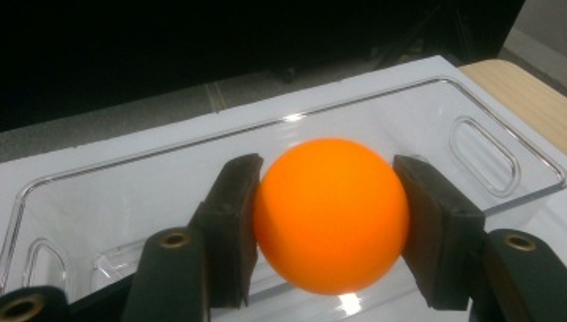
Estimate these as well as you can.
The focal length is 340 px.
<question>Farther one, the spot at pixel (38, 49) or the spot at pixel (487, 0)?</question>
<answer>the spot at pixel (487, 0)</answer>
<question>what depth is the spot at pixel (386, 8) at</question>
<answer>about 120.4 cm</answer>
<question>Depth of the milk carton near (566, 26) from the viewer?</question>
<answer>The camera can't see the milk carton from here.</answer>
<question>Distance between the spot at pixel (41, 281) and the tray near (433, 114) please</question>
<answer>about 24.8 cm</answer>
